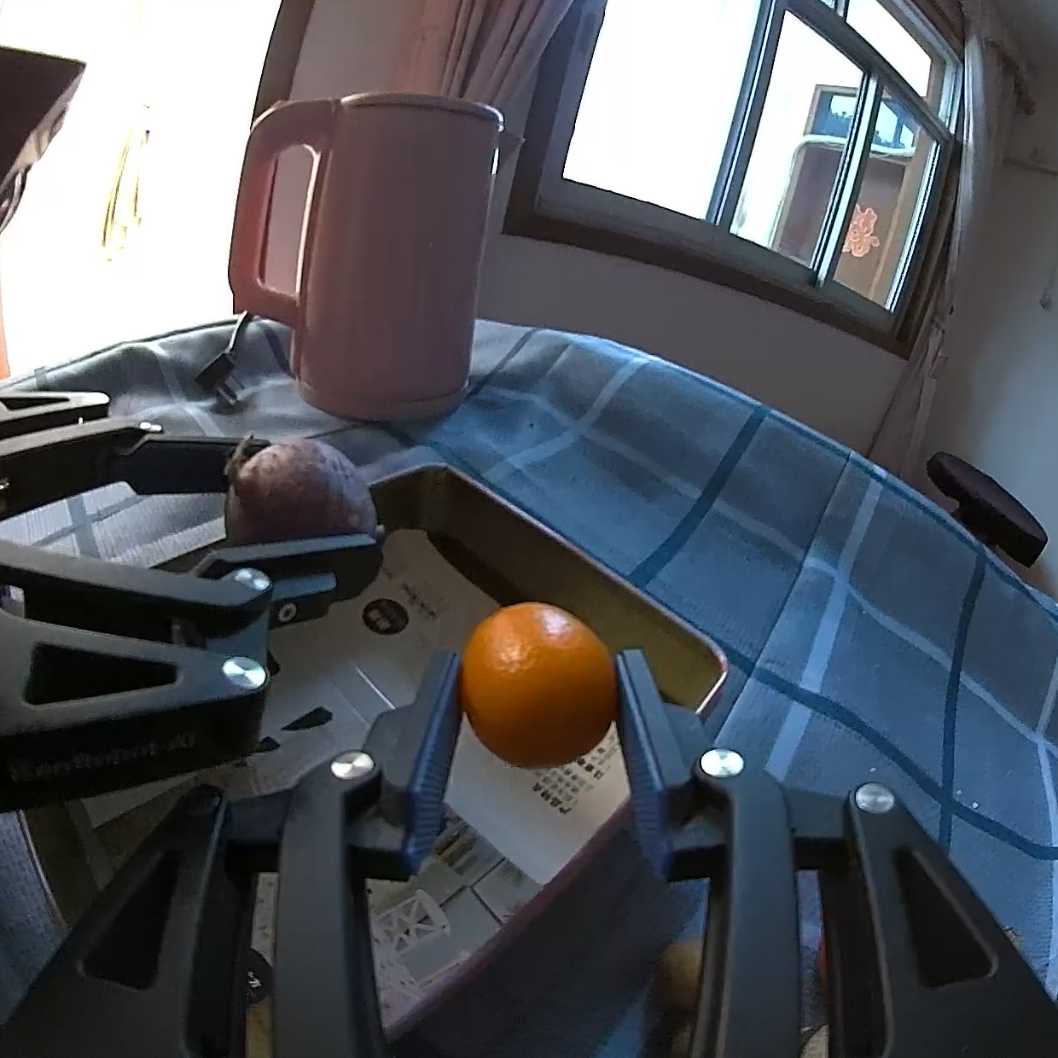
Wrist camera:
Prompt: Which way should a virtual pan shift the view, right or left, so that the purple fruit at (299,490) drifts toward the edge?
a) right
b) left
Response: a

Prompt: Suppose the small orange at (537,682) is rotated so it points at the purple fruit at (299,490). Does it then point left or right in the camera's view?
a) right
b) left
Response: b

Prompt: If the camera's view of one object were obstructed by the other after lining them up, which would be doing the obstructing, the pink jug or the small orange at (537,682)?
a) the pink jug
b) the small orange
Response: b

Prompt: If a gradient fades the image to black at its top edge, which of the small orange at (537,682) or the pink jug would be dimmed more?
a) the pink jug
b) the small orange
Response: a

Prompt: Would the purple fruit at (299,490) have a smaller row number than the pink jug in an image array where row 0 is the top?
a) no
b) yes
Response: a

